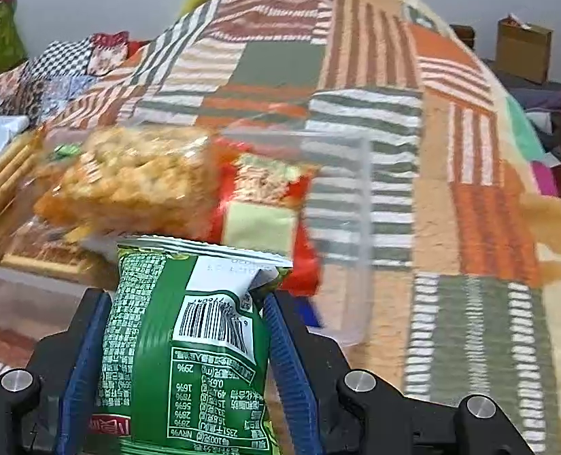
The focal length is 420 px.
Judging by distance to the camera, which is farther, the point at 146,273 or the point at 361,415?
the point at 146,273

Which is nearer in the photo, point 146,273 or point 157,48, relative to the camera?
point 146,273

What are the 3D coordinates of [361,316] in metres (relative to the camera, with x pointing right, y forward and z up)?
(0.033, 0.165, -0.035)

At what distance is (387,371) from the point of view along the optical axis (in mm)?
220

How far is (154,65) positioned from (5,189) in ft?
1.345

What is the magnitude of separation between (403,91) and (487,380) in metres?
0.330

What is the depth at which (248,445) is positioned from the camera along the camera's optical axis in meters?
0.089

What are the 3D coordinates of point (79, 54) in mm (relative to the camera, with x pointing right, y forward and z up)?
(-512, 943, 457)

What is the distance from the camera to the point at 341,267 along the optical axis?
281 millimetres

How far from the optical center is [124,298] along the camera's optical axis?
0.103 metres

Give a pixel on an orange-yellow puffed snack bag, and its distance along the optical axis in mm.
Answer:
(128, 178), 176 mm

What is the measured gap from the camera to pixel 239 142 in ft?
0.930

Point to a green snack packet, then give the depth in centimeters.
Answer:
[190, 361], 9.1 centimeters

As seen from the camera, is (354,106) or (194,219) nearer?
(194,219)

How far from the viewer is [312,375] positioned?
84 mm

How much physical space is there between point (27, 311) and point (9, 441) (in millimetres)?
183

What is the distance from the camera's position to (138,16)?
1481 millimetres

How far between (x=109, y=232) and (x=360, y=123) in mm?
299

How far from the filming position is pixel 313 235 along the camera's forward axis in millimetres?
306

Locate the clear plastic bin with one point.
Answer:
(360, 239)
